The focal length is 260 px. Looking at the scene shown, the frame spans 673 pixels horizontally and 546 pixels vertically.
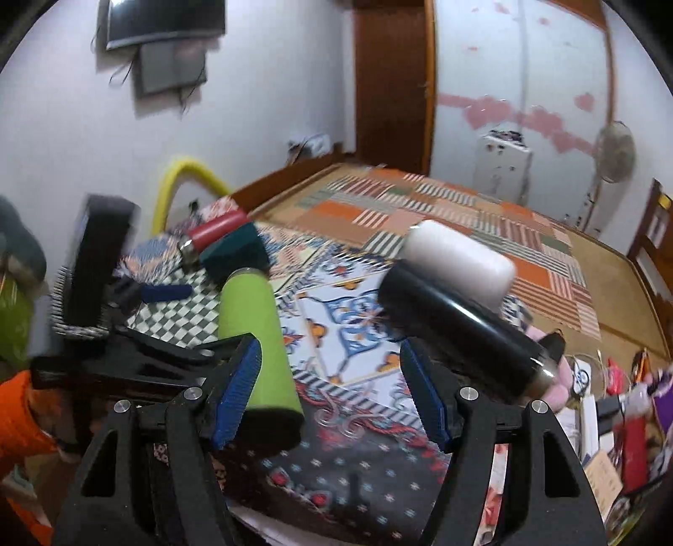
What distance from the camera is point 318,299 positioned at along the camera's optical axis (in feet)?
1.064

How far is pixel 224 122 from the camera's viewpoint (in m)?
1.274

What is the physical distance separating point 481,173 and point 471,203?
66.5cm

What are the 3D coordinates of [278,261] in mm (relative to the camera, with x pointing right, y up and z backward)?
(-79, 28, -395)

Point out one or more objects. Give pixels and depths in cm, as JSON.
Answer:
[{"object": "green cup", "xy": [260, 304], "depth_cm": 22.9}]

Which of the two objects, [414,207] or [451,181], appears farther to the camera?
[451,181]

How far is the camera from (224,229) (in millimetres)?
389

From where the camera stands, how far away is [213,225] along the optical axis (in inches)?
15.17

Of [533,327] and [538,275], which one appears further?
[538,275]

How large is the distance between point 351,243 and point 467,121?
1653mm

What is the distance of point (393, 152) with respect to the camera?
2518 mm

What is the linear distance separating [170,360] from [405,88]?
284.4cm

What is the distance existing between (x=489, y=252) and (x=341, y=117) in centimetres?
276.4

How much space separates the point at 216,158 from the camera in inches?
52.98

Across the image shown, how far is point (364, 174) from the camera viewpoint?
1258 mm

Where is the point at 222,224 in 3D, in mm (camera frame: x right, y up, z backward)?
(-172, 88, -390)

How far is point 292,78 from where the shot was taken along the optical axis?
158.9cm
